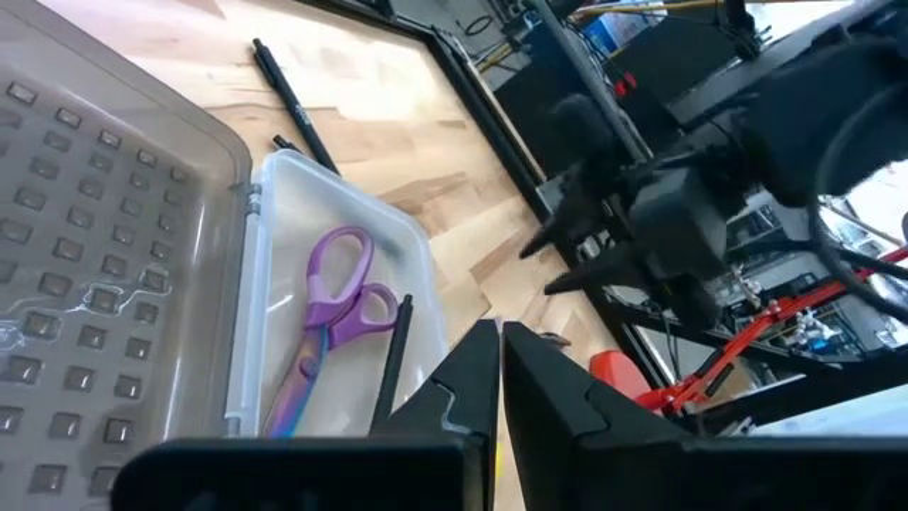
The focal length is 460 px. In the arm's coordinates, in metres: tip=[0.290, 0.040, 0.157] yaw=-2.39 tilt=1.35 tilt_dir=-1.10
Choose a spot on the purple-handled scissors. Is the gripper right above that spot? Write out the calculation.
Purple-handled scissors: pixel (338, 321)
Spot straight below the gripper: (175, 507)
Offset right in the image ~ 0.039 m
Offset up in the image ~ 0.114 m
Image right, in the arm's axes = (cos(yaw), sin(yaw)) = (cos(-2.39), sin(-2.39)) = (-0.731, -0.683)
Image up, in the arm's axes = (-sin(yaw), cos(yaw)) = (0.683, -0.731)
Move = offset right * image right + offset up * image up = 0.039 * (-0.731, -0.683) + 0.114 * (0.683, -0.731) = (0.049, -0.110) m
Goal = tip + move = (0.290, 0.040) + (0.049, -0.110) = (0.339, -0.070) m
Distance to move = sqrt(0.049**2 + (-0.110)**2) = 0.120 m
Lined up (within 0.02 m)? 0.120 >= 0.02, so no
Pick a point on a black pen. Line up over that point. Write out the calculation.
Black pen: pixel (263, 56)
Spot straight below the gripper: (175, 507)
Offset right in the image ~ -0.087 m, ignoring height (the point only appears right of the landing spot because of the viewpoint)
Offset up in the image ~ 0.300 m
Image right, in the arm's axes = (cos(yaw), sin(yaw)) = (cos(-2.39), sin(-2.39)) = (-0.731, -0.683)
Image up, in the arm's axes = (-sin(yaw), cos(yaw)) = (0.683, -0.731)
Move = offset right * image right + offset up * image up = -0.087 * (-0.731, -0.683) + 0.300 * (0.683, -0.731) = (0.268, -0.160) m
Goal = tip + move = (0.290, 0.040) + (0.268, -0.160) = (0.558, -0.120) m
Distance to move = sqrt(0.268**2 + (-0.160)**2) = 0.312 m
Already lined up (within 0.02 m)? 0.312 >= 0.02, so no
